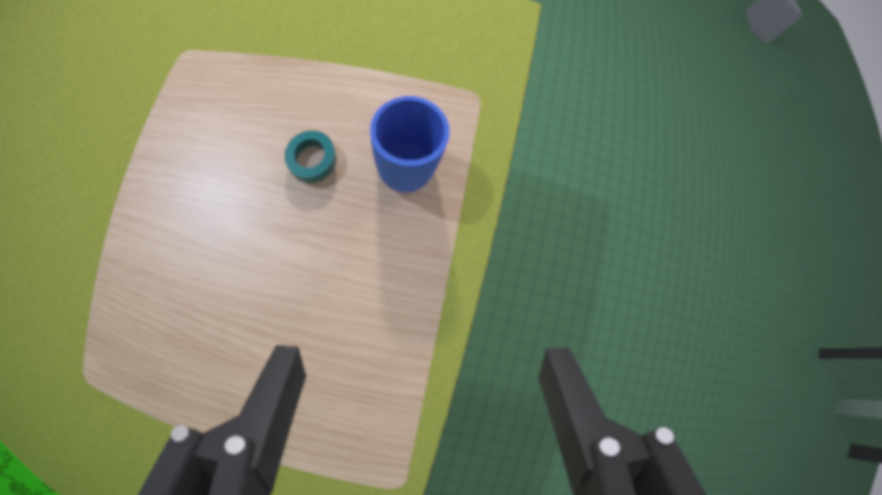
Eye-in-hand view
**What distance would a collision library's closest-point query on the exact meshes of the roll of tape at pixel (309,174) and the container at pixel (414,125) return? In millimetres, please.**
41

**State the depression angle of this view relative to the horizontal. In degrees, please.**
77

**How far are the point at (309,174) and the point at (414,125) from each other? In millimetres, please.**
114

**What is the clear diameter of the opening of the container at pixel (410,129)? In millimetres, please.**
58

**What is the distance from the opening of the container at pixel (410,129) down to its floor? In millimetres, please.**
78

